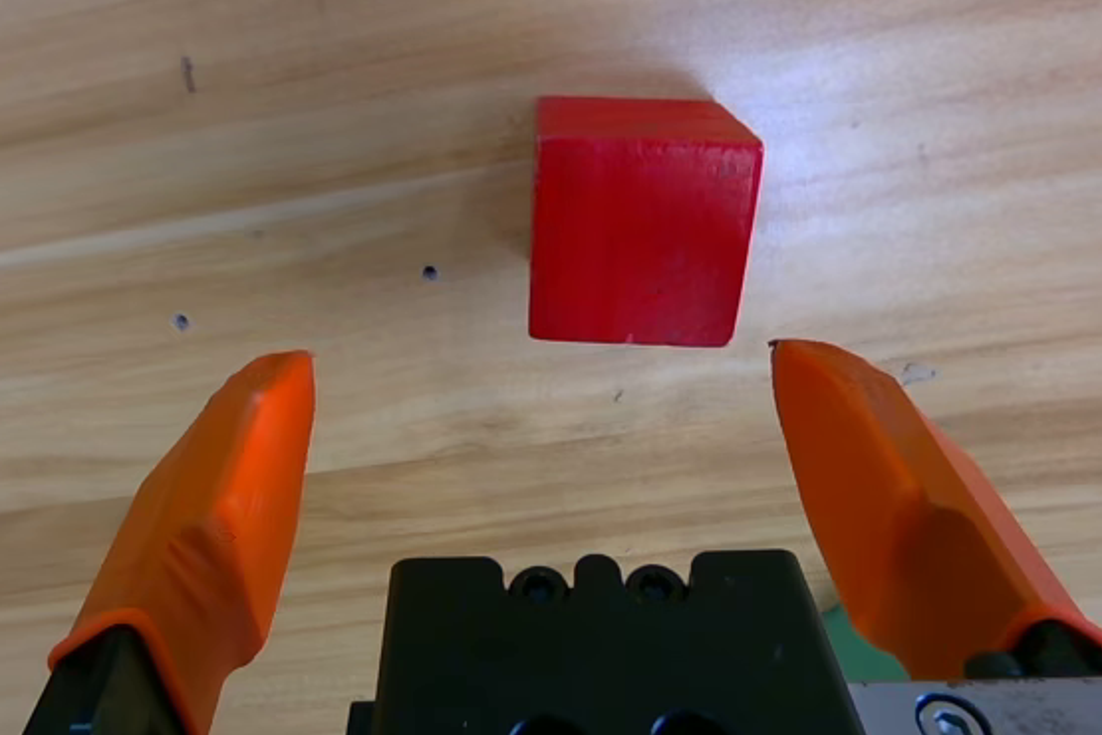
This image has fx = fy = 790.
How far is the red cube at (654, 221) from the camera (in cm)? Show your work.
Physical span ≈ 3.9 cm
Edge pixels: (535, 217), (751, 226)
Span in the image = √((751 - 535)² + (226 - 217)²) = 216 px
Distance = focal length · physical span / span in the image = 790 · 3.9 / 216 = 14.3 cm
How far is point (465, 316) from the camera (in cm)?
19.7
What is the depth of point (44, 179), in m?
0.187
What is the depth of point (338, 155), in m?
0.181
